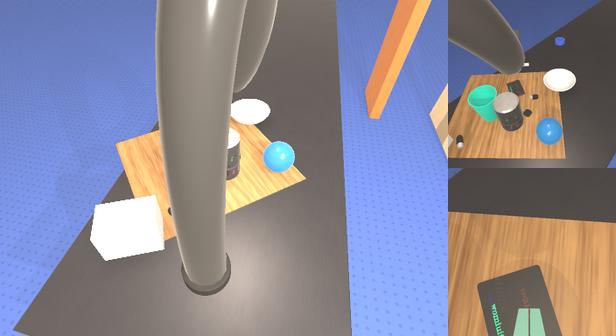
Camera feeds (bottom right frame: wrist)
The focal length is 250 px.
sideways offset the card vs gripper
A rough figure will do. Left by 1 cm
Moving forward 15 cm along where it's aimed, does the hand stay short of the card? No
